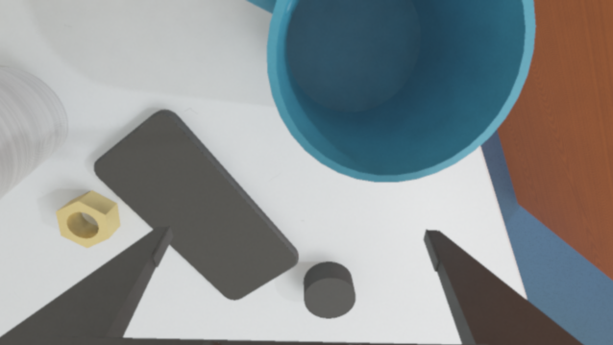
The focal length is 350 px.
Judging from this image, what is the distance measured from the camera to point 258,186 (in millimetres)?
243

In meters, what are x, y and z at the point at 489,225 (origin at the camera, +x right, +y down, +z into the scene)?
(0.137, 0.040, 0.259)

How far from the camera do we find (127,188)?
23.2 cm

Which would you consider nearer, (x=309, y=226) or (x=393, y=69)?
(x=393, y=69)

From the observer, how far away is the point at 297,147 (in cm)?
23.2

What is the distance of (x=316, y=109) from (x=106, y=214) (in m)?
0.16

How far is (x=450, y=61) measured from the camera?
0.537 ft

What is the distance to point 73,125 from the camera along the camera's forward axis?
0.732 feet

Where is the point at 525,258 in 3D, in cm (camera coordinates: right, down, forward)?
(75.1, 29.7, 118.9)

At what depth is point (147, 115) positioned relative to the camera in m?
0.22

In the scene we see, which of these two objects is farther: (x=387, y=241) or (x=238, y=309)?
(x=238, y=309)

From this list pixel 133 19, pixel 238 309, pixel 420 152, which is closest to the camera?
pixel 420 152

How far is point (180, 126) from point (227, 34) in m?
0.06

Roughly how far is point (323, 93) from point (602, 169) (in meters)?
0.68

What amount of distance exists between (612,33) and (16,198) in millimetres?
714

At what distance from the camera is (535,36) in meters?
0.66

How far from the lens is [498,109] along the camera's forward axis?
0.391 feet
